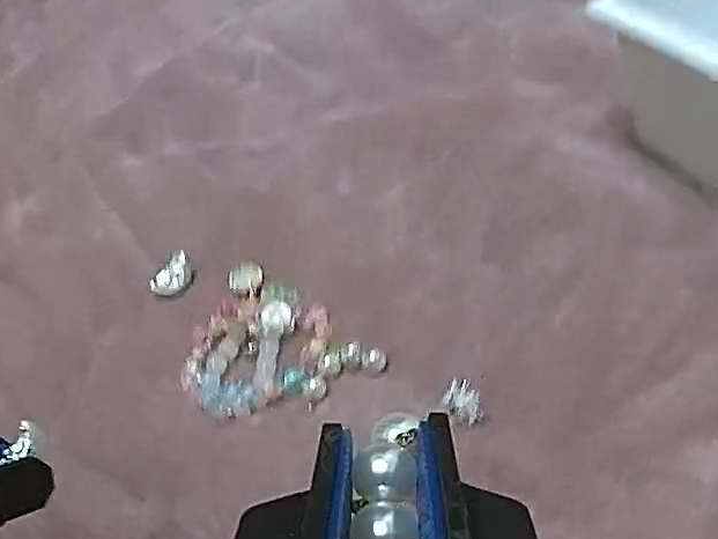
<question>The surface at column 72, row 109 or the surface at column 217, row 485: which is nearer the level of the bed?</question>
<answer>the surface at column 217, row 485</answer>
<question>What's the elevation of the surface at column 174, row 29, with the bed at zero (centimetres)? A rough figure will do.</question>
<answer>roughly 2cm</answer>
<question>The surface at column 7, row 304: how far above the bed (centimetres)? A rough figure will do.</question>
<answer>roughly 2cm</answer>
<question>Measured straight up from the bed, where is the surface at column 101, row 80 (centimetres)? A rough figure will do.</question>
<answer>roughly 3cm</answer>
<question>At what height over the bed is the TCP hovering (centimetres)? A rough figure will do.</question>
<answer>roughly 15cm</answer>
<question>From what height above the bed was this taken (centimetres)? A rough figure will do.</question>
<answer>roughly 27cm</answer>
